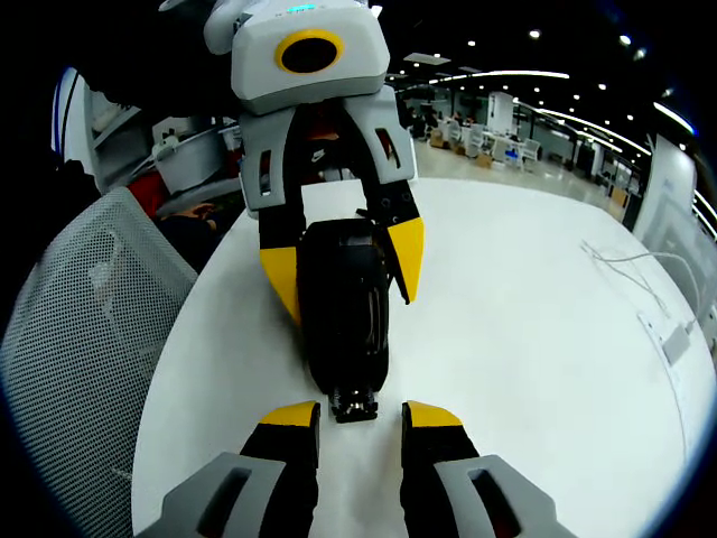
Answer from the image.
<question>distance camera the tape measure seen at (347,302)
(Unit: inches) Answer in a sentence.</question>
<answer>In camera coordinates, the tape measure seen at (347,302) has a depth of 4.1 inches.</answer>
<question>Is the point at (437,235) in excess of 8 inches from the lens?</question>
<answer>yep</answer>
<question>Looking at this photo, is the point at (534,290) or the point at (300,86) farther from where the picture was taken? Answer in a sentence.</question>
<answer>Seen from the camera, of the point at (534,290) and the point at (300,86) the further one is the point at (534,290).</answer>
